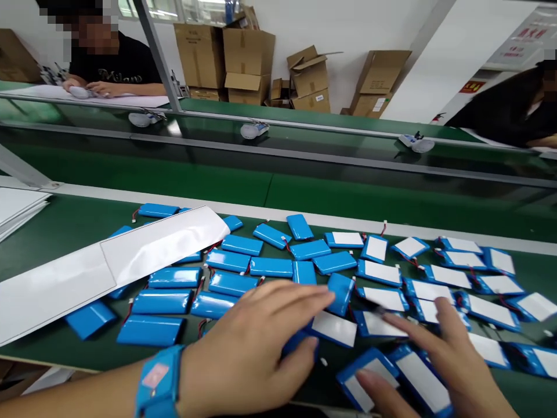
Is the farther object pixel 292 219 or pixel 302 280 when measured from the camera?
pixel 292 219

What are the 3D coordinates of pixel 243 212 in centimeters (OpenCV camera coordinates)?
(-7.2, 1.0, 36.3)

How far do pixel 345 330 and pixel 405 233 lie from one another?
0.272 metres

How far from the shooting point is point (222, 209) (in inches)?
14.11

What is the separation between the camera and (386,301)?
0.272 meters

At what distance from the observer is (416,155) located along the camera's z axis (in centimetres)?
77.9

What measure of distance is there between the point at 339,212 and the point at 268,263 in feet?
1.278

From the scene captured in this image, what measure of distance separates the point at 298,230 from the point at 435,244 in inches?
11.39

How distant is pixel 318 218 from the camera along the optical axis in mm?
376

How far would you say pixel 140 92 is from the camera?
861 millimetres

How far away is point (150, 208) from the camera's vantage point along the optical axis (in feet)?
1.112

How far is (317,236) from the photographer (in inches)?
13.97

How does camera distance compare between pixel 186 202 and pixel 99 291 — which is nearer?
pixel 99 291

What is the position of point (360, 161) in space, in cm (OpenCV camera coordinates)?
(27.4, -21.1, 63.2)

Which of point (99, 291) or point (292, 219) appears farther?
point (292, 219)

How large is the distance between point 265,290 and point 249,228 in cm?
16.8

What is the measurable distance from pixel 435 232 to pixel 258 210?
1.222 ft

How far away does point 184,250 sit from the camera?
11.12 inches

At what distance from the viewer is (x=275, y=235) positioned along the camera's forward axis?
1.080ft

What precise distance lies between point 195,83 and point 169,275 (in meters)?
2.449

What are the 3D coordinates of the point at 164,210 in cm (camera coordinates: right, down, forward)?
(-22.9, 0.5, 34.1)
